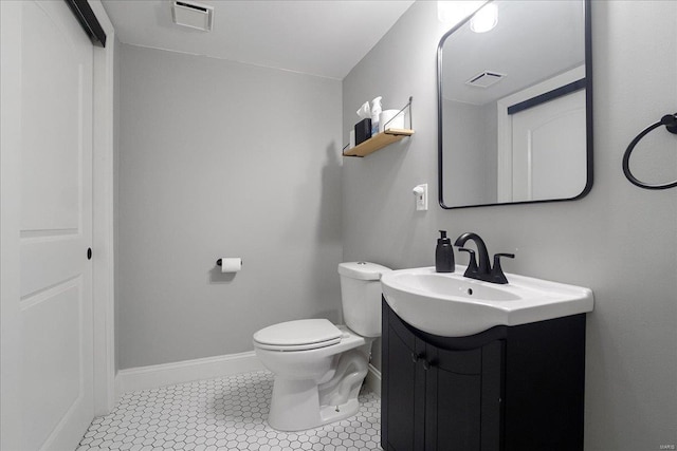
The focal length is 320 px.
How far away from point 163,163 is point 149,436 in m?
1.50

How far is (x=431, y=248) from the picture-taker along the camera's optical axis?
1.54m

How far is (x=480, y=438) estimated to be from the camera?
0.83m

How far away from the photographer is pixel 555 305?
848 mm

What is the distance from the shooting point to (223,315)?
2.17 m

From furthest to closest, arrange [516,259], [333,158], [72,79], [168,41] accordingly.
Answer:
[333,158]
[168,41]
[72,79]
[516,259]

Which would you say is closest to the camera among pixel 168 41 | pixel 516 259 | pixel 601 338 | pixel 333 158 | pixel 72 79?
pixel 601 338

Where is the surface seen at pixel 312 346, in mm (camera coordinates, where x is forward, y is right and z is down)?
(1528, -123, 578)

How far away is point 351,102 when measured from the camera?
7.58ft

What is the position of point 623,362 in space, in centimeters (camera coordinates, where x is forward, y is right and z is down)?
(85, 75, 36)

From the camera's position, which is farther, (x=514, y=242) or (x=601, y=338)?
(x=514, y=242)

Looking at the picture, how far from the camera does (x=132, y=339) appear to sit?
1.98m

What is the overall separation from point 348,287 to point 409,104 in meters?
1.04

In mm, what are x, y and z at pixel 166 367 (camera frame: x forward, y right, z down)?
(2043, -1092, 901)

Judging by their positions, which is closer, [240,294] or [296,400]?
[296,400]

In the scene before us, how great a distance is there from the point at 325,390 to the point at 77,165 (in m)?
1.66

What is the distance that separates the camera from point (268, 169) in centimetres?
226

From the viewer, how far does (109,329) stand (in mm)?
1708

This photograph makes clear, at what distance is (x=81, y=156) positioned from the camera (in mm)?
1541

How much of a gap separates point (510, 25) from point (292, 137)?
1504mm

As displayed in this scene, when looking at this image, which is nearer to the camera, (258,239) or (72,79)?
(72,79)

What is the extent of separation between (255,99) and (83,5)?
981 millimetres

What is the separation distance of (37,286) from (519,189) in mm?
1732
